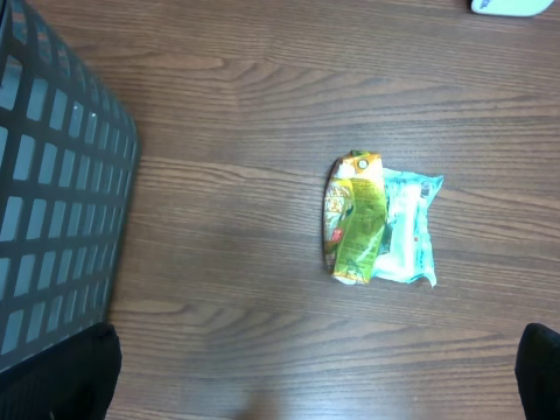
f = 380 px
to get to the grey plastic lattice basket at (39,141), which way does the gripper go and how far on each axis
Use mm. -> left: 166 / up: 9 / forward: 154
Fingertips: closer than 710 millimeters to the teal packet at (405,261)? -> yes
